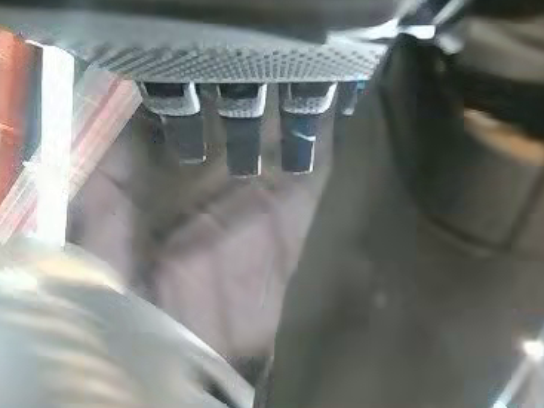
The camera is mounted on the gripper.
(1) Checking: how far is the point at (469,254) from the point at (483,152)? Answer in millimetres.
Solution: 16 millimeters.
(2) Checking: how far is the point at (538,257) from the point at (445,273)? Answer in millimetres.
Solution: 13 millimeters.
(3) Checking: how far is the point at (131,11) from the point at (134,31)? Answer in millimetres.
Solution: 8 millimeters.
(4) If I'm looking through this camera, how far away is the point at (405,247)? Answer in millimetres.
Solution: 72 millimeters.
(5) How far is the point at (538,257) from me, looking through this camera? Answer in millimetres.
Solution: 62 millimeters.
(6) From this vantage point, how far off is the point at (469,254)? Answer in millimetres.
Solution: 65 millimeters.
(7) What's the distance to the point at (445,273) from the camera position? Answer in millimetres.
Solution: 69 millimeters.
